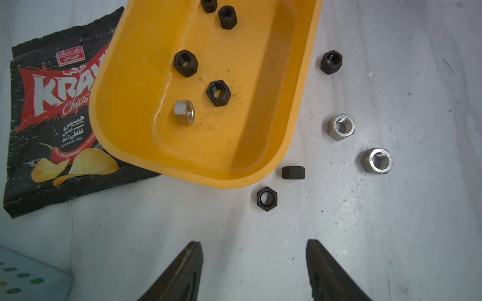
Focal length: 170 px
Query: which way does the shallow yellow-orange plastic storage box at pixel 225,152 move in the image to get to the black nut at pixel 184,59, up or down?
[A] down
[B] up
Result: B
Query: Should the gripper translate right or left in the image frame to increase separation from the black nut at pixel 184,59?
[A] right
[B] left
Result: A
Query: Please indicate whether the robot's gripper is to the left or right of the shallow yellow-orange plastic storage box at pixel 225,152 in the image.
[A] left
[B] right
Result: B
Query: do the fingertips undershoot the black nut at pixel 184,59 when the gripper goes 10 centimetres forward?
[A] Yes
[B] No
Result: A
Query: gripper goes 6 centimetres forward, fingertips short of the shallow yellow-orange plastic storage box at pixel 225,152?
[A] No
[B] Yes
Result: B
